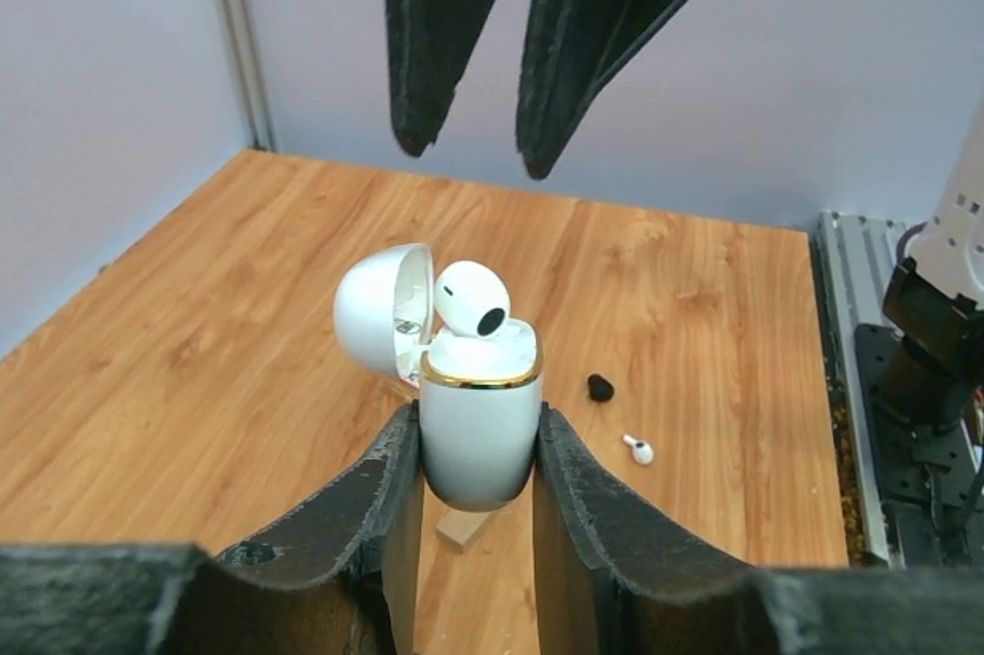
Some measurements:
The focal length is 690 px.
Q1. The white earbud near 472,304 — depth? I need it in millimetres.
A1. 124

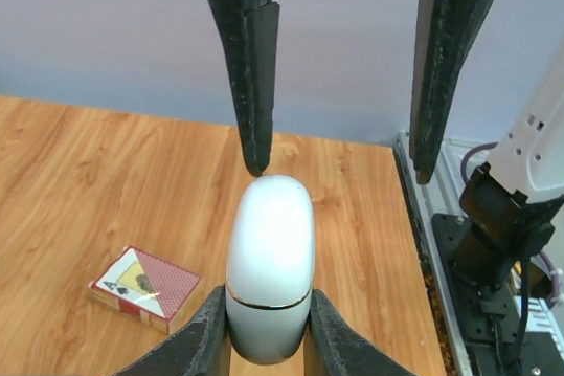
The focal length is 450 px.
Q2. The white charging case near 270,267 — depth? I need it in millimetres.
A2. 106

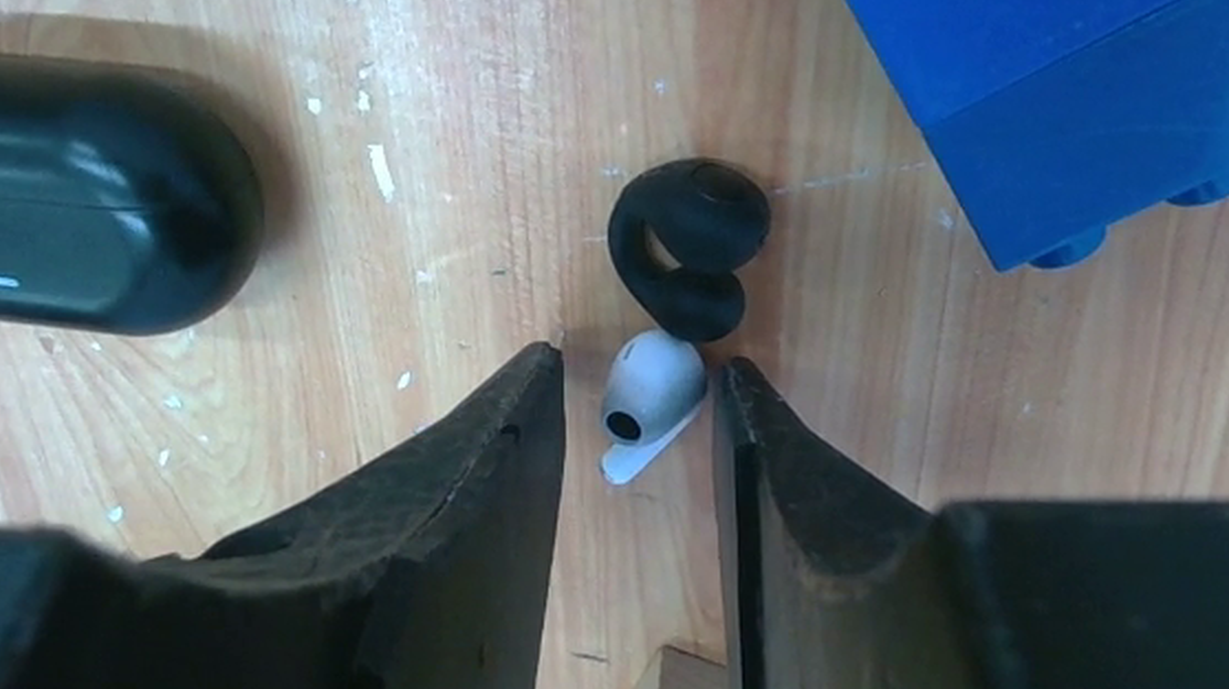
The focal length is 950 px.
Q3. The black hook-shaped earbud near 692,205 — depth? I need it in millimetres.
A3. 128

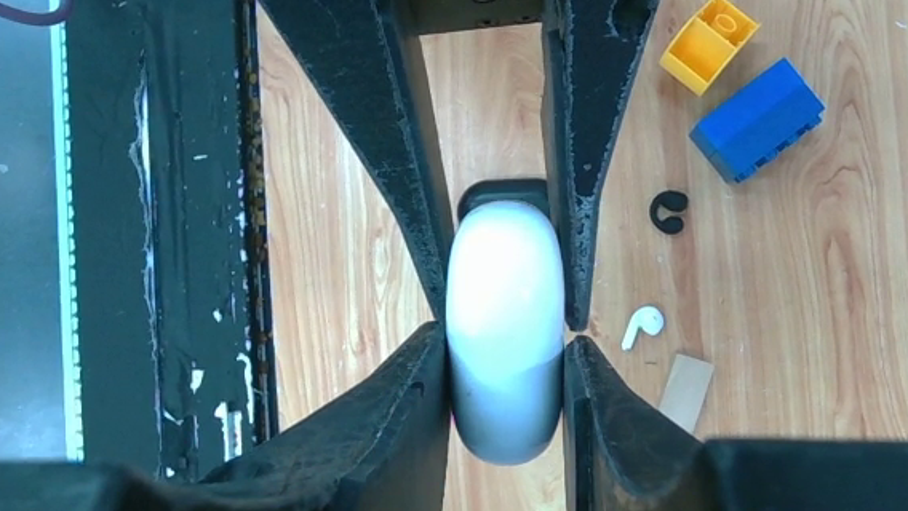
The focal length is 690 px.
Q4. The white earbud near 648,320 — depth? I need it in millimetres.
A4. 419

